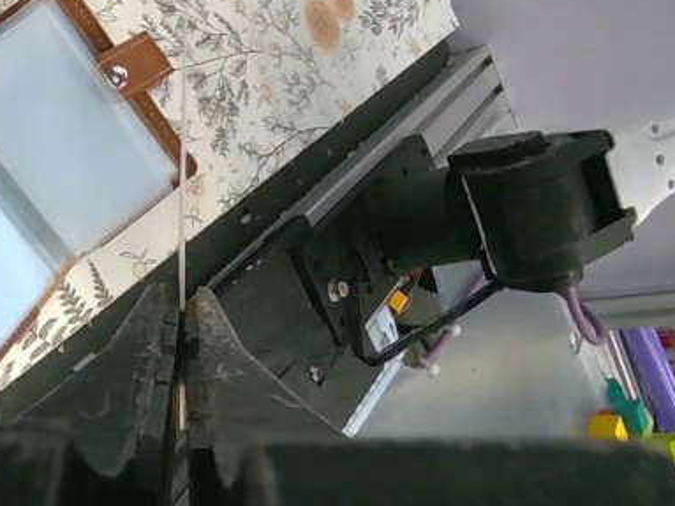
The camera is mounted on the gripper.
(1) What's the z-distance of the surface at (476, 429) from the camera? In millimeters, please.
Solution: approx. 615 millimeters
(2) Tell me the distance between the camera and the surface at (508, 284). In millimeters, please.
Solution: approx. 461 millimeters
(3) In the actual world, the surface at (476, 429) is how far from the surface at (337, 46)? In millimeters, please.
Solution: approx. 307 millimeters
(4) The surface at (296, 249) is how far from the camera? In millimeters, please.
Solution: approx. 452 millimeters
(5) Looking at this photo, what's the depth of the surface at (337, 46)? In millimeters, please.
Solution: approx. 543 millimeters
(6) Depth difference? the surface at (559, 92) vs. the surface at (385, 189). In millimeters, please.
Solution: approx. 246 millimeters
